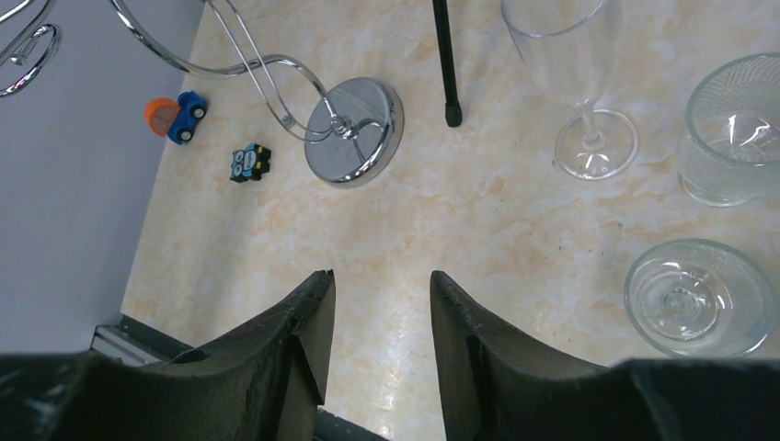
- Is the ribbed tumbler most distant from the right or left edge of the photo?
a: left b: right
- a
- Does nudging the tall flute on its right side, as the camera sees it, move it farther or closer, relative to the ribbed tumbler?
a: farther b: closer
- a
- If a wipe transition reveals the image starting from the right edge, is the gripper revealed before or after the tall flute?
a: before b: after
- b
